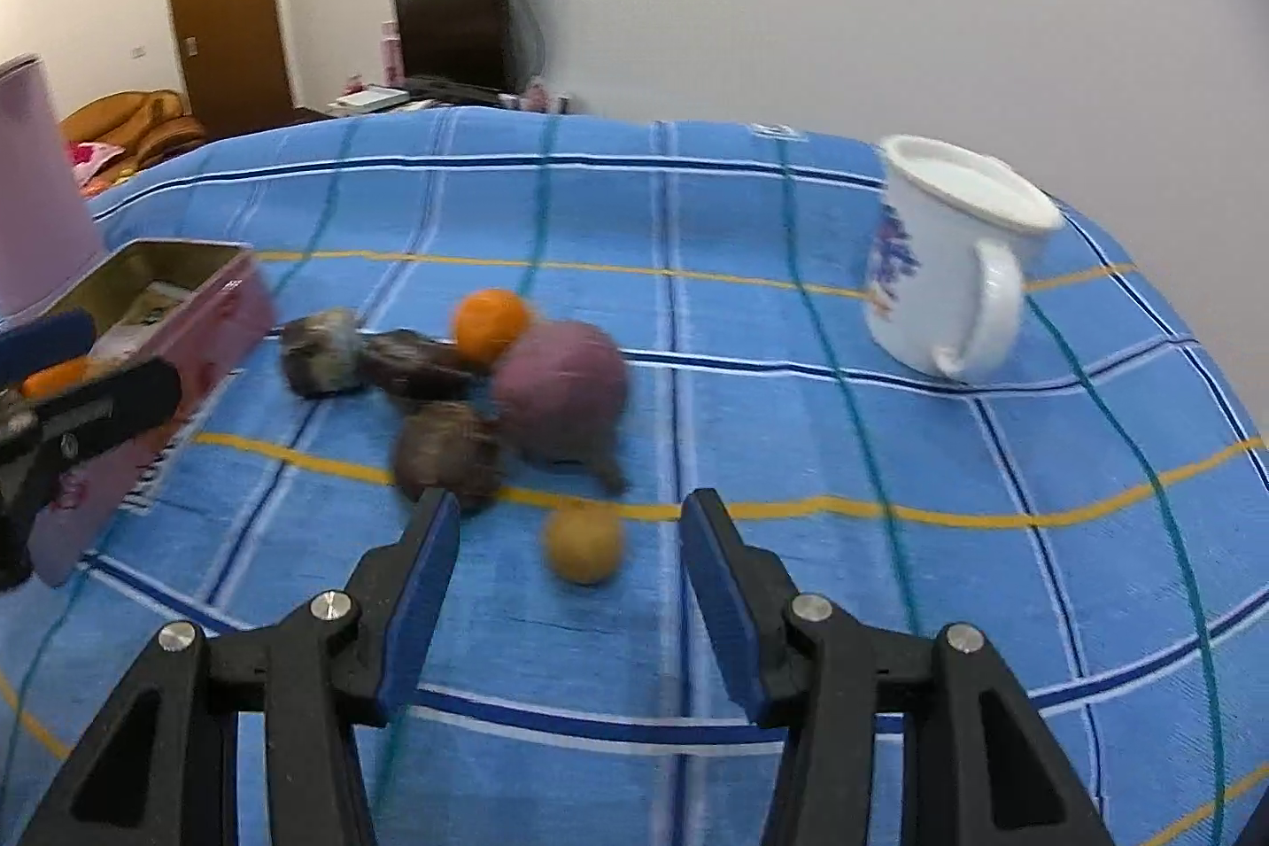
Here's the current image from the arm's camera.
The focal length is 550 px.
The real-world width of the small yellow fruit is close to 2.4 cm.
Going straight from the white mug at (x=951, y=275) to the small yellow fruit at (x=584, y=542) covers 18.9 cm.
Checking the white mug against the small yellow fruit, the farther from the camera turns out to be the white mug.
